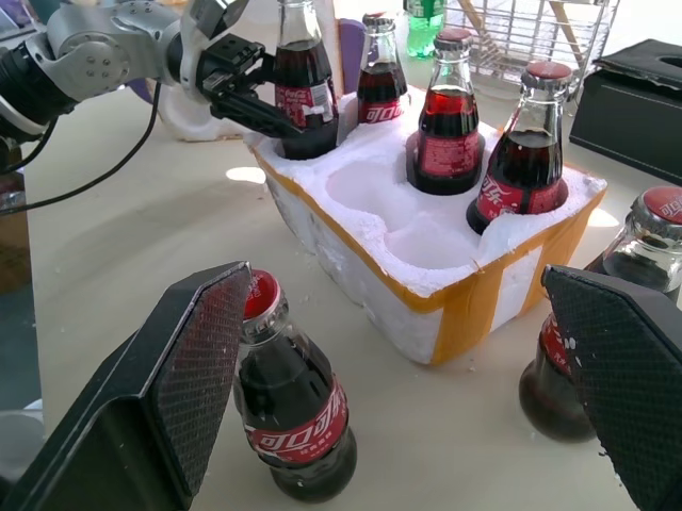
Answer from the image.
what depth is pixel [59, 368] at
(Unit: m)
0.355 meters.

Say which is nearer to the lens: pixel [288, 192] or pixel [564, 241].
Pixel [564, 241].

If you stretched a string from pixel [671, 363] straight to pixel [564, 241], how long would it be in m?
0.252 meters.

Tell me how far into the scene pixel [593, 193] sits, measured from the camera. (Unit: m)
0.275 meters.

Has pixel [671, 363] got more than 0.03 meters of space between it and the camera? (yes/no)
Yes.

